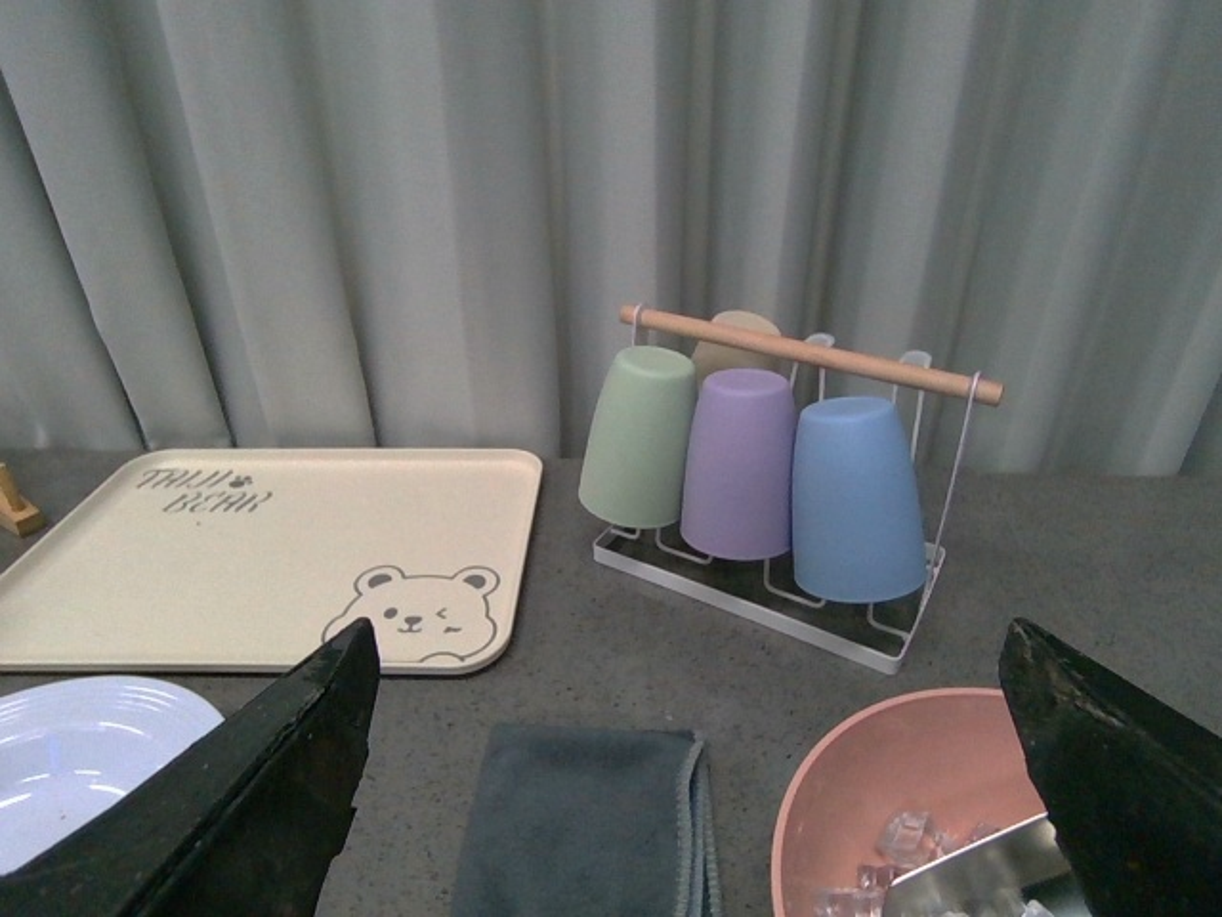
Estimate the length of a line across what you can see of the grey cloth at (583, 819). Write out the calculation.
Physical span ≈ 12.2 cm
Opposite edges: (468, 819), (711, 819)
Span in the image = 711 - 468 = 243 px
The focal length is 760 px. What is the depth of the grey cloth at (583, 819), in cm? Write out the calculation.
Distance from the camera = focal length * physical span / span in the image = 760 * 12.2 / 243 = 38.2 cm
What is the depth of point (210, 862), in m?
0.066
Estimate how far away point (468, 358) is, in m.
0.666
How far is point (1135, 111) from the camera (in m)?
0.549
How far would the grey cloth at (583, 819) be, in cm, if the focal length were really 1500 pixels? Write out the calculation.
Distance from the camera = focal length * physical span / span in the image = 1500 * 12.2 / 243 = 75.3 cm
